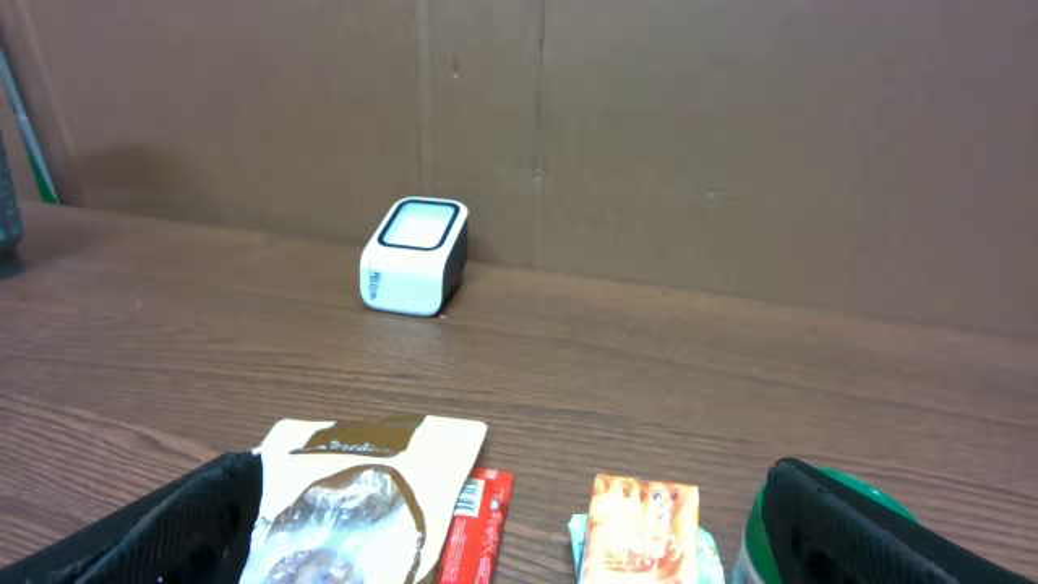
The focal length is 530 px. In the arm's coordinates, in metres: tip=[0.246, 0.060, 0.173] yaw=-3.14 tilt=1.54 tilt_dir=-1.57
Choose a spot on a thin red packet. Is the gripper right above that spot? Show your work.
Thin red packet: at (480, 510)
Spot straight below the gripper: below the picture
Gap right in the picture ~ -0.015 m
Gap up in the picture ~ 0.146 m
Picture right, in the arm's axes = (cos(yaw), sin(yaw)) = (cos(-3.14), sin(-3.14)) = (-1.000, -0.002)
Picture up, in the arm's axes = (-sin(yaw), cos(yaw)) = (0.002, -1.000)
Move = gap right * picture right + gap up * picture up = -0.015 * (-1.000, -0.002) + 0.146 * (0.002, -1.000) = (0.015, -0.146) m
New position = tip + move = (0.246, 0.060) + (0.015, -0.146) = (0.261, -0.086) m
Distance to move = sqrt(0.015**2 + (-0.146)**2) = 0.147 m
Lined up (within 0.02 m)? 0.147 >= 0.02, so no
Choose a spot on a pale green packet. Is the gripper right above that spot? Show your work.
Pale green packet: at (707, 560)
Spot straight below the gripper: below the picture
Gap right in the picture ~ 0.091 m
Gap up in the picture ~ 0.089 m
Picture right, in the arm's axes = (cos(yaw), sin(yaw)) = (cos(-3.14), sin(-3.14)) = (-1.000, -0.002)
Picture up, in the arm's axes = (-sin(yaw), cos(yaw)) = (0.002, -1.000)
Move = gap right * picture right + gap up * picture up = 0.091 * (-1.000, -0.002) + 0.089 * (0.002, -1.000) = (-0.091, -0.089) m
New position = tip + move = (0.246, 0.060) + (-0.091, -0.089) = (0.155, -0.029) m
Distance to move = sqrt((-0.091)**2 + (-0.089)**2) = 0.127 m
Lined up (within 0.02 m)? 0.127 >= 0.02, so no
